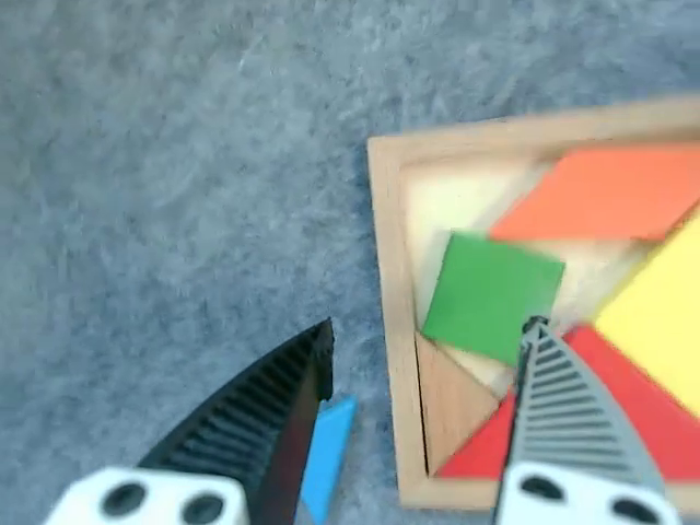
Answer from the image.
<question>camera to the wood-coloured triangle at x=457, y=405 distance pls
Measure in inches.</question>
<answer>6.3 in</answer>
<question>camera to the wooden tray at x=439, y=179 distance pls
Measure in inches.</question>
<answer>6.4 in</answer>
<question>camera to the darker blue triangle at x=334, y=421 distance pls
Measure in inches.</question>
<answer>6.6 in</answer>
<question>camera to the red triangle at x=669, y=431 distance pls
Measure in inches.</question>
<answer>5.9 in</answer>
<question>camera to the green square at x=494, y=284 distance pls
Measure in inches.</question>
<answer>6.1 in</answer>
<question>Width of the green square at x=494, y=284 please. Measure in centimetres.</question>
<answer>3.3 cm</answer>
